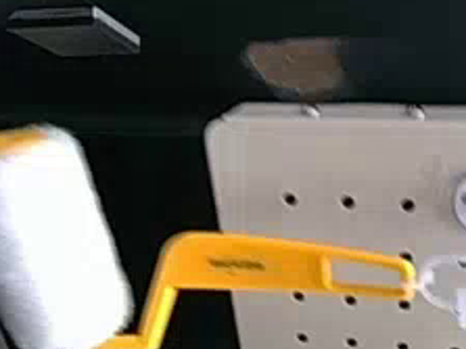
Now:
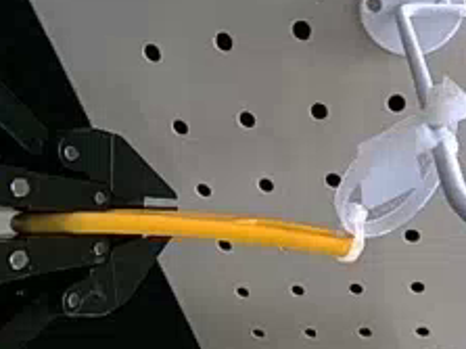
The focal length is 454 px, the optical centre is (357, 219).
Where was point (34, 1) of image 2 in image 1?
[212, 152]
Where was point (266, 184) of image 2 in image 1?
[350, 300]
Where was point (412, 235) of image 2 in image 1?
out of view
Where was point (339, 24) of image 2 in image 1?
[436, 206]
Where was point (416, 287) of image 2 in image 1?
out of view
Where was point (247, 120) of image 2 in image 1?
hidden
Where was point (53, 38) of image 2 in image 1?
[216, 177]
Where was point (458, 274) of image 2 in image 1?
out of view
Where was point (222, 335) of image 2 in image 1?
out of view
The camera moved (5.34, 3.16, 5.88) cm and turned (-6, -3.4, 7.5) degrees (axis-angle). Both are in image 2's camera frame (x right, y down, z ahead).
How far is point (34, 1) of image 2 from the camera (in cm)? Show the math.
Same point in image 1: (212, 152)
Lens distortion: too large to triangulate
Estimated depth ≈ 16.1 cm
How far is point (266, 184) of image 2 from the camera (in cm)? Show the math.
Same point in image 1: (350, 300)
Lens distortion: small
Corrected for the turn = (350, 300) rotated by (6, 3.4, -7.5) degrees = (384, 250)
Parallax in x = 384 − 266 = 118 px
Pixels from centre = 384 − 357 = 27 px
Depth = (focal length × move right − pixels from centre × move ahead) ÷ parallax = (454 × 5.34 − 27 × 5.88) ÷ 118 = (2424.36 − 158.76) ÷ 118 = 2265.6 ÷ 118 = 19.2 cm
